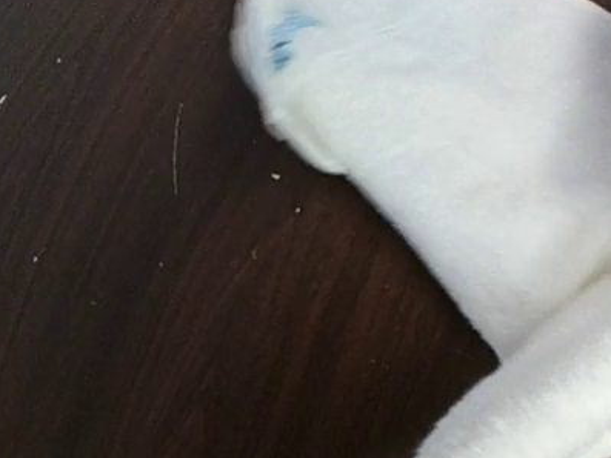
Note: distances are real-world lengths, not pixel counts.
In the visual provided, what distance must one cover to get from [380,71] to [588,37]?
0.110m

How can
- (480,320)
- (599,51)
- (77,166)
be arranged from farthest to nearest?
(77,166)
(599,51)
(480,320)

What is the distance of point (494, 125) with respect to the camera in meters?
0.216

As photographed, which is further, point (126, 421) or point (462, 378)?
point (126, 421)

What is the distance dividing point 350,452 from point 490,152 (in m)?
0.141

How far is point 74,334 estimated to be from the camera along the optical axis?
10.01 inches

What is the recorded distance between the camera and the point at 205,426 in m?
0.221

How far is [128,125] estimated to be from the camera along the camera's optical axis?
0.937ft

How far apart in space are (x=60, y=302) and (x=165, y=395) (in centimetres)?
8.6

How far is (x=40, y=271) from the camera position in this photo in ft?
0.896

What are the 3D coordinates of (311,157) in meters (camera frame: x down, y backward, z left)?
(-0.032, -0.231, -0.003)

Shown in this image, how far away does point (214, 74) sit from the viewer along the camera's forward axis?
28.0 centimetres

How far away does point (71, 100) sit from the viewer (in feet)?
1.009

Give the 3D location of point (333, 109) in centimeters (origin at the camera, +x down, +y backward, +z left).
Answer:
(-5.4, -22.9, -1.2)

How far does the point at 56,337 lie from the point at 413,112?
0.216 meters

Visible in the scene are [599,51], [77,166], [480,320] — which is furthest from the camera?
[77,166]

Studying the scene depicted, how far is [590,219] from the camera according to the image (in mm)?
190

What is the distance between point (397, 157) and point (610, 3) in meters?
0.158

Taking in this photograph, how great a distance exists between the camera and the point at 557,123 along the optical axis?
21.1 cm

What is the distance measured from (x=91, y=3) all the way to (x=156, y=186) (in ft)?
0.582

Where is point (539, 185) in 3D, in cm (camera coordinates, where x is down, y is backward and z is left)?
(-2.0, -20.2, -9.8)

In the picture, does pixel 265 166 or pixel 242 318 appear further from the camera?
pixel 265 166

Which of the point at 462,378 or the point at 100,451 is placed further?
the point at 100,451
